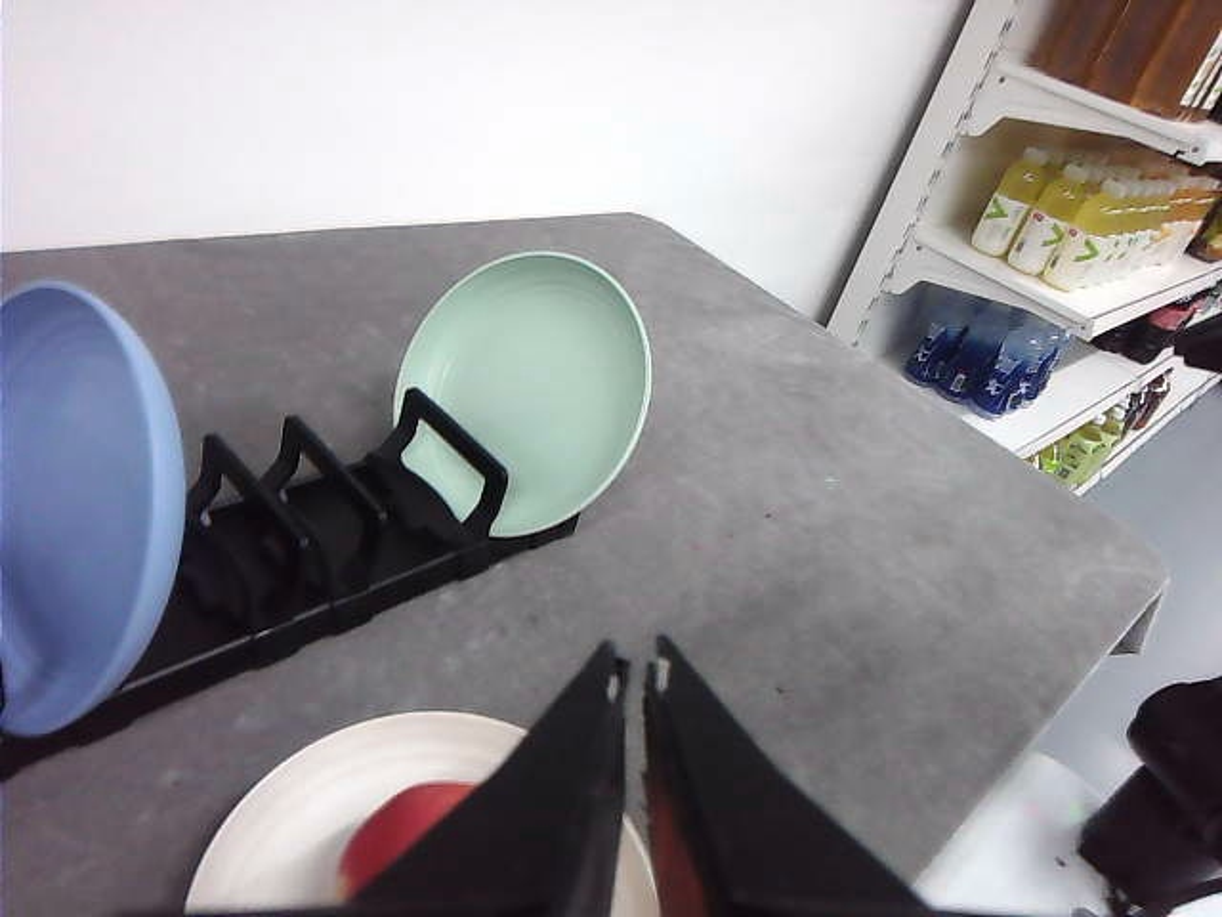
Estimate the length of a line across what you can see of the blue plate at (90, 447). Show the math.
Actual size ≈ 17.0 cm
Opposite edges: (92, 297), (92, 705)
Apparent size = 705 - 297 = 408 px
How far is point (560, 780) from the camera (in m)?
0.086
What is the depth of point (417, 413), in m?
0.590
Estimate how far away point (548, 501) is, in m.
0.572
